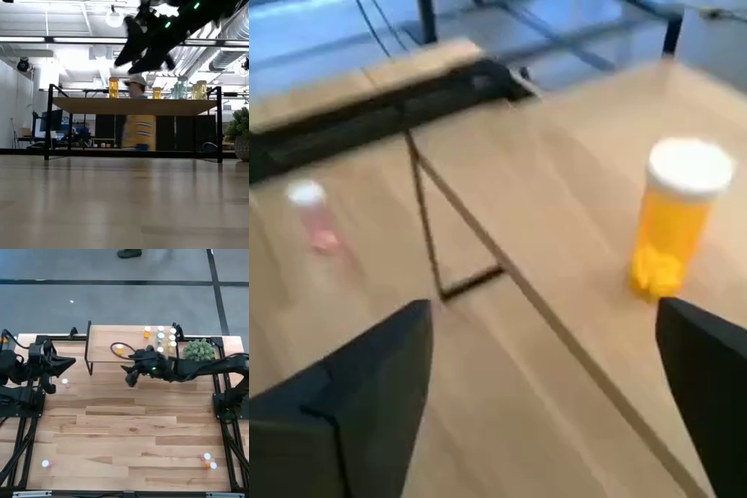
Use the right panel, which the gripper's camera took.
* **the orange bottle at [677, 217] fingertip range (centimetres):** 7
